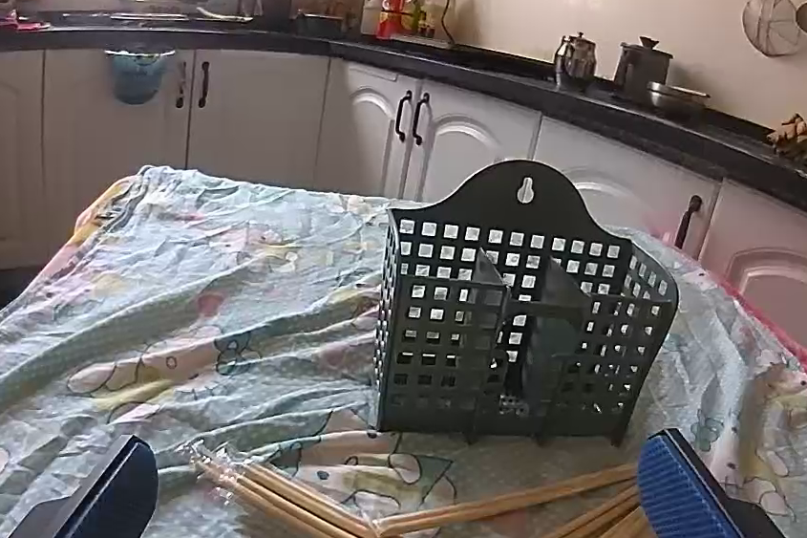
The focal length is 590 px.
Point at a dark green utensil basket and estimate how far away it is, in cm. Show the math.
Pixel: (519, 320)
Opposite edges: (515, 434), (543, 165)
Size in pixels = √((543 - 515)² + (434 - 165)²) = 270 px
True size ≈ 17.4 cm
Distance from the camera = focal length · true size / size in pixels = 590 · 17.4 / 270 = 38.0 cm
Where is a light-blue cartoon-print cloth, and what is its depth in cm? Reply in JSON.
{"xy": [210, 308], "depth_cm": 45.1}
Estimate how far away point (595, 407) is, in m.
0.366
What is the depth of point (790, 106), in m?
1.086
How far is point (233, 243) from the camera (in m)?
0.576
